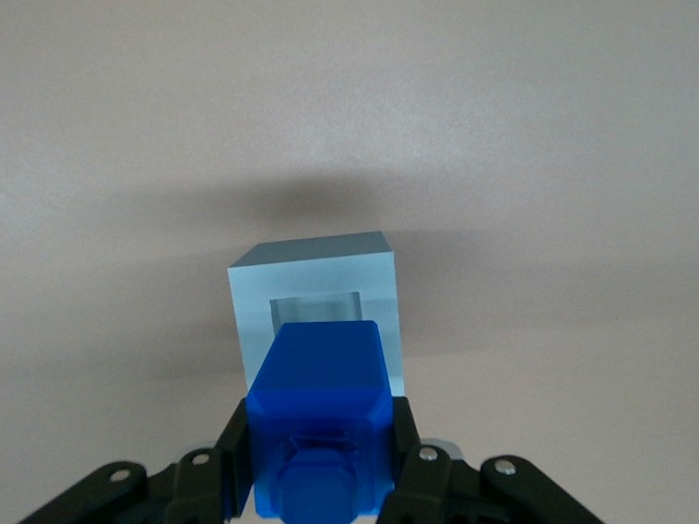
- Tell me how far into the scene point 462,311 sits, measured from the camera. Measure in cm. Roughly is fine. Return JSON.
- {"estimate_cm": 32}
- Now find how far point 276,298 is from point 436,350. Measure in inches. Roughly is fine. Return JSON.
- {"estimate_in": 6}
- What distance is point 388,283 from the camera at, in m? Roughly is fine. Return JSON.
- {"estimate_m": 0.23}
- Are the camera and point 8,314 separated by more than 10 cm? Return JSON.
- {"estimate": true}
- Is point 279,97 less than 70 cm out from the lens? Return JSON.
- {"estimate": true}
